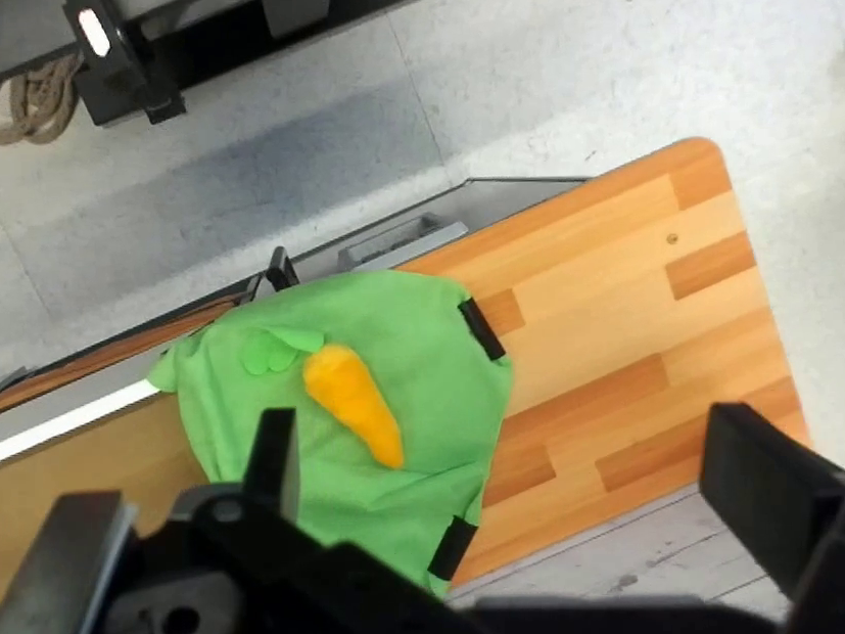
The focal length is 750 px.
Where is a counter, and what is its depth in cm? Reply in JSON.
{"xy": [623, 330], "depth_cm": 55.4}
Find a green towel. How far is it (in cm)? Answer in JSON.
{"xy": [429, 333], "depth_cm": 54.1}
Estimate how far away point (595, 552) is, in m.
0.588
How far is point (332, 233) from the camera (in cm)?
109.8
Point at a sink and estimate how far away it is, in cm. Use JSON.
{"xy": [1, 514], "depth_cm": 64.6}
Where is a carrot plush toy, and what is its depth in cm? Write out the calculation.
Location: (353, 404)
Endpoints: (312, 354), (401, 443)
Span in pixels = √((401 - 312)² + (443 - 354)²) = 126 px
Real span ≈ 9.4 cm
Depth = focal length × real span / span in pixels = 750 × 9.4 / 126 = 56.0 cm
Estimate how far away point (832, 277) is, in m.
1.160
